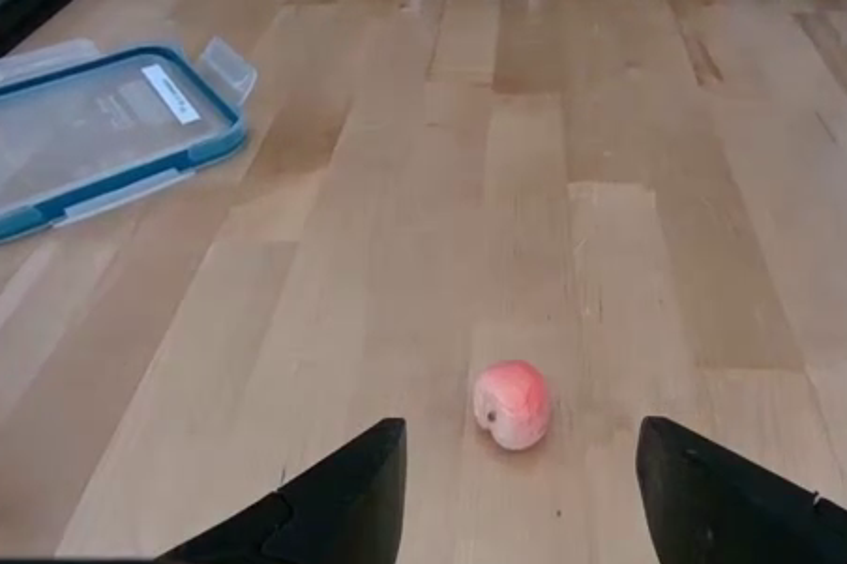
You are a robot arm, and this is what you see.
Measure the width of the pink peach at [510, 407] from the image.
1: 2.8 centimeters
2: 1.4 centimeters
1: 2.8 centimeters
